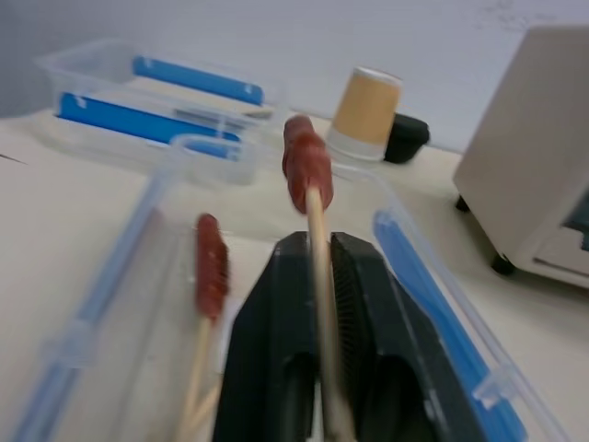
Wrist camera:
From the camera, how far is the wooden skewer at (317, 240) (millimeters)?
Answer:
93 mm
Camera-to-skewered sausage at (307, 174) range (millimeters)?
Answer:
122 mm
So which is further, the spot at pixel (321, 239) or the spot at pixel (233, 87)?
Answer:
the spot at pixel (233, 87)
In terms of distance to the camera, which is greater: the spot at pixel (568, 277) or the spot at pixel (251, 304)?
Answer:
the spot at pixel (568, 277)
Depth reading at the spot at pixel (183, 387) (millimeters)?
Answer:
151 mm
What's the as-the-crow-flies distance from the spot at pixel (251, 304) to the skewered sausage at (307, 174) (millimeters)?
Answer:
63 mm
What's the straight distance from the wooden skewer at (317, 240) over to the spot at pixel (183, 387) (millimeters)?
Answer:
101 mm
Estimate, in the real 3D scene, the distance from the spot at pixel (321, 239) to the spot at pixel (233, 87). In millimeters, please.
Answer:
421 mm
